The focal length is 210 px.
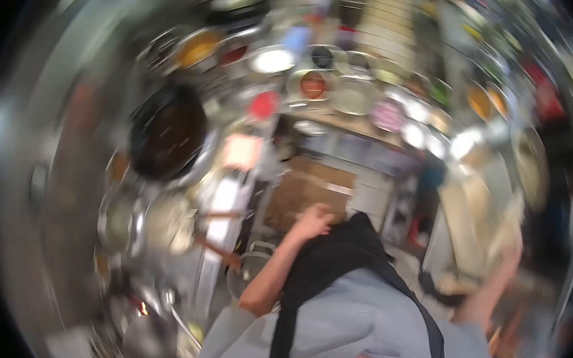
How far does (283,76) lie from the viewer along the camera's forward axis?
33.44 inches

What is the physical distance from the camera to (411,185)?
105.8cm

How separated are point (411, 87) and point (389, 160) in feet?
1.748

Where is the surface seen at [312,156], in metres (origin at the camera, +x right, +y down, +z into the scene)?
(0.188, -0.168, 1.499)

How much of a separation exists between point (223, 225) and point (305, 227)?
385 millimetres

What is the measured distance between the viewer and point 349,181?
148.1 cm

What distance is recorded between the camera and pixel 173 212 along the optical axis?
2.532 feet

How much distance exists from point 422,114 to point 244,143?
74.7 cm

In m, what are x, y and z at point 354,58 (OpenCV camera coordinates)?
(0.286, -0.518, 0.747)

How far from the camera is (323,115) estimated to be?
0.806 meters

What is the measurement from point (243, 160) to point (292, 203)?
2.394ft

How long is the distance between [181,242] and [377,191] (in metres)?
1.215

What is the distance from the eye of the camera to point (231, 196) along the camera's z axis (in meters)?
0.778

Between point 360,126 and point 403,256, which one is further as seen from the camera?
point 403,256

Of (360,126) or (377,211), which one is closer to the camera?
(360,126)

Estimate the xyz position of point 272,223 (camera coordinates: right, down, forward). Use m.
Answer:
(-0.101, 0.318, 1.474)

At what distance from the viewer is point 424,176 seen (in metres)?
0.907

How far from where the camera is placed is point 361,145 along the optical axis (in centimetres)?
125.6

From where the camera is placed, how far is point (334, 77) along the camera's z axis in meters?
0.748

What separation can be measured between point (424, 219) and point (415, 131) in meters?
0.449
